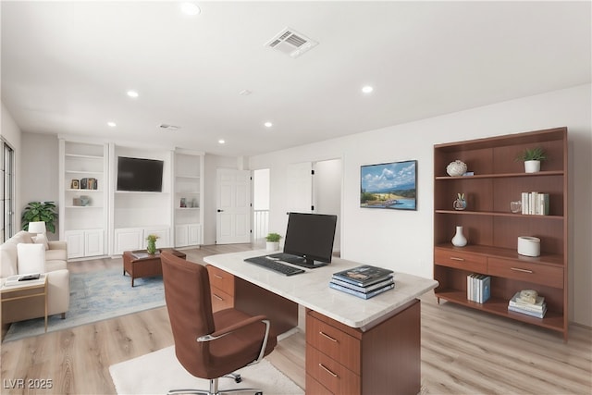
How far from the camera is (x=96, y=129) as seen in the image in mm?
5129

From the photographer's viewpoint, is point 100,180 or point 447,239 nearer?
point 447,239

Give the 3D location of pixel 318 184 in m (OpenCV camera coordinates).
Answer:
(0.54, -0.31, 6.70)

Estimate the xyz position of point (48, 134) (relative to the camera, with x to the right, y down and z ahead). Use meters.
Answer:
(-5.05, -1.28, 5.75)

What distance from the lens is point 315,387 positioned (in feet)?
5.29

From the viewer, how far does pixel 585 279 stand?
2.94 m

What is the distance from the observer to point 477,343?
264cm

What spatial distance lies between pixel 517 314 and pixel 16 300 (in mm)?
5065

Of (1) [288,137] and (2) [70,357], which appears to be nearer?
(2) [70,357]

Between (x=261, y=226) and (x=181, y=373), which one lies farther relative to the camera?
(x=261, y=226)

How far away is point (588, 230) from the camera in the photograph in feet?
9.57

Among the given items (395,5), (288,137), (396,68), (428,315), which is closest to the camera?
(395,5)

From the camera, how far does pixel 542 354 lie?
245 centimetres

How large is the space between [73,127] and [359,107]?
196 inches

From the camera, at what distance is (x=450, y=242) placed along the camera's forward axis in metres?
3.83

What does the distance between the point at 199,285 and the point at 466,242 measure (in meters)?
3.50

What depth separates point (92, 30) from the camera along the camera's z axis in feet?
6.70

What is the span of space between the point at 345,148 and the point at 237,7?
3.91 metres

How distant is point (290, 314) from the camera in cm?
286

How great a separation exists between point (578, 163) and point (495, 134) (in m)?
0.85

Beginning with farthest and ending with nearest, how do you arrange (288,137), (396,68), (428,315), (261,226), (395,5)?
(261,226) > (288,137) > (428,315) > (396,68) > (395,5)

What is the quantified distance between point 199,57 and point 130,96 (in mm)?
1497

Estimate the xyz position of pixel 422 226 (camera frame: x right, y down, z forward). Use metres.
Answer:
(1.90, 0.43, 4.24)
